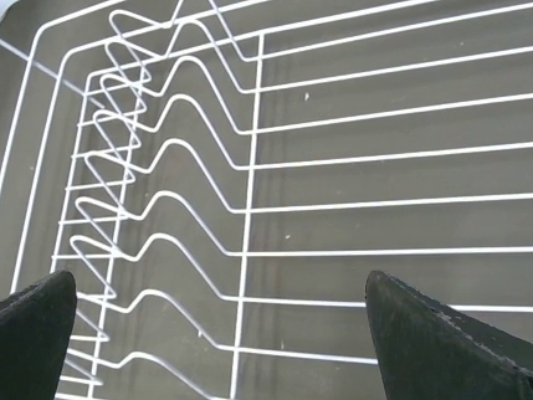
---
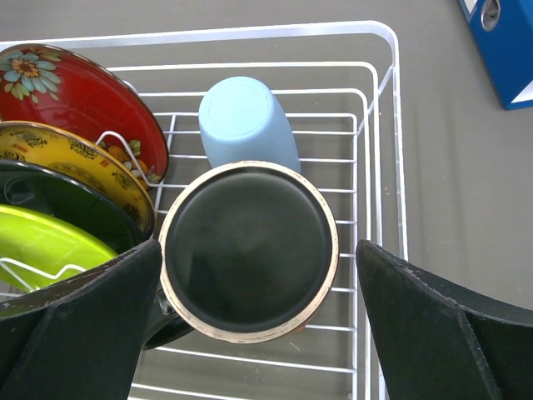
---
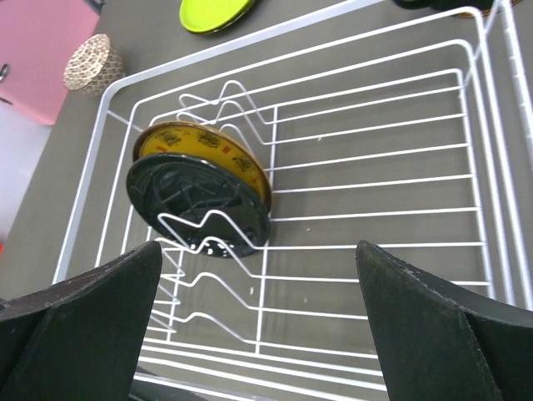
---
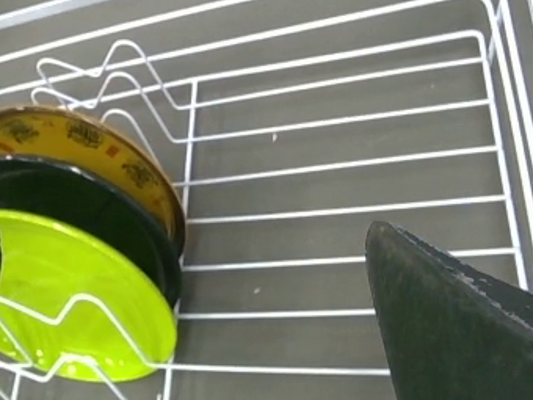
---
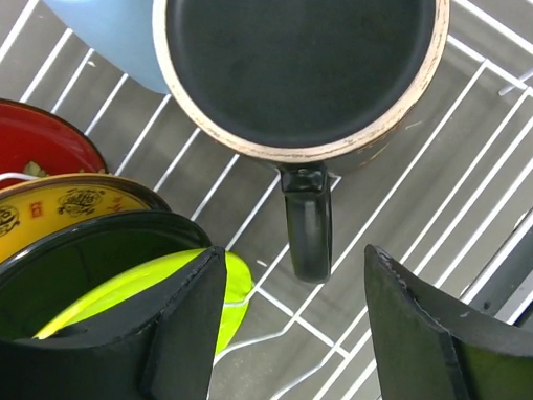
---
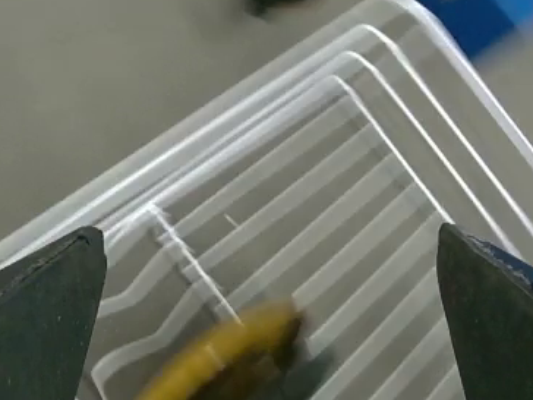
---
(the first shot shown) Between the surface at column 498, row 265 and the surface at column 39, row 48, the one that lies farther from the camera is the surface at column 39, row 48.
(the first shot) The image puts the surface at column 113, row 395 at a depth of 343 millimeters.
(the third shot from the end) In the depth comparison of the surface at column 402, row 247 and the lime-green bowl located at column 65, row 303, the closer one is the surface at column 402, row 247.
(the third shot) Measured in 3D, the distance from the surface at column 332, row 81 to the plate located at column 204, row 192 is 209 millimeters.
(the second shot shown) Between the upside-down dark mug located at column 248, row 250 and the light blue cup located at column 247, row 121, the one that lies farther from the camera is the light blue cup.
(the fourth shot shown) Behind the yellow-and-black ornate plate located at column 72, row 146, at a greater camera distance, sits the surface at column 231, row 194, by 66 millimeters.
